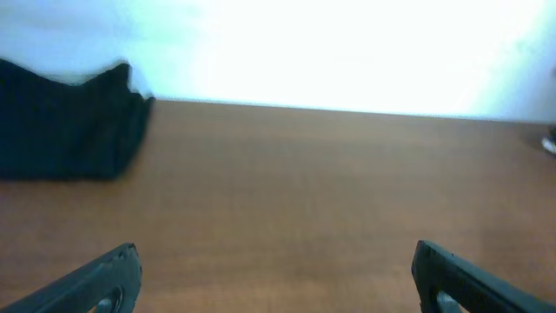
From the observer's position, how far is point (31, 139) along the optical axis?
1.185 ft

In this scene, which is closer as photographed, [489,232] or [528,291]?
[528,291]

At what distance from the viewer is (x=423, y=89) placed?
0.675 metres

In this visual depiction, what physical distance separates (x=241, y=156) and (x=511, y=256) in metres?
0.378

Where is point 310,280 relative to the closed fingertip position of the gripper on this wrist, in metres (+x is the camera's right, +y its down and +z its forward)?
(0.032, 0.089, 0.185)

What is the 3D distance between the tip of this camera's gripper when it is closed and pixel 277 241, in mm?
226

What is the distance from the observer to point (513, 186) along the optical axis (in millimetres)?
473

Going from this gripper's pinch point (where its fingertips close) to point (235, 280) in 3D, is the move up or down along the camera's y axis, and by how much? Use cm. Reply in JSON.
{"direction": "down", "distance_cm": 8.4}

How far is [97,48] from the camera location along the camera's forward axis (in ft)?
1.658

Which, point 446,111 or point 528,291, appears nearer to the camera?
point 528,291

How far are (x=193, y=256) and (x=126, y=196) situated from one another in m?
0.123

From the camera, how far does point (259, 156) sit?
0.444 metres

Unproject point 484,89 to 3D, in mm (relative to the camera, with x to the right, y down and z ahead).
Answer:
(519, -172, 706)

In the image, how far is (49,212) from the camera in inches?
11.79

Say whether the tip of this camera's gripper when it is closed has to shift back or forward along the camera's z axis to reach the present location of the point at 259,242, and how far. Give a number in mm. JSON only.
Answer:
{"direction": "forward", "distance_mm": 214}

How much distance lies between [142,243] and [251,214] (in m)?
0.121

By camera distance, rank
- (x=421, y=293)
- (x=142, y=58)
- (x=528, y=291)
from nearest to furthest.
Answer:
(x=421, y=293), (x=528, y=291), (x=142, y=58)

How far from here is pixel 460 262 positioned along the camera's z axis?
7.5 centimetres

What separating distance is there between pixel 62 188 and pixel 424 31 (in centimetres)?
69.2

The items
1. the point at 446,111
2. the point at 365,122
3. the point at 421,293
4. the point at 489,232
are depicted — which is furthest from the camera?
the point at 446,111

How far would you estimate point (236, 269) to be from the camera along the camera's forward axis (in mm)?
278

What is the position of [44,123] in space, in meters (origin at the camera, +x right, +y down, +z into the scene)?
(-0.324, -0.046, 0.385)

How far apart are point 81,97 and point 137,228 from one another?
0.273m

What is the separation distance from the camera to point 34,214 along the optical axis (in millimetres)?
294

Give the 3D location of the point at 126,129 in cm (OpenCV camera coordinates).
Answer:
(-22.7, -4.0, 41.6)

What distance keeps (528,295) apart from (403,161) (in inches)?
18.07

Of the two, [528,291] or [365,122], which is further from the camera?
[365,122]
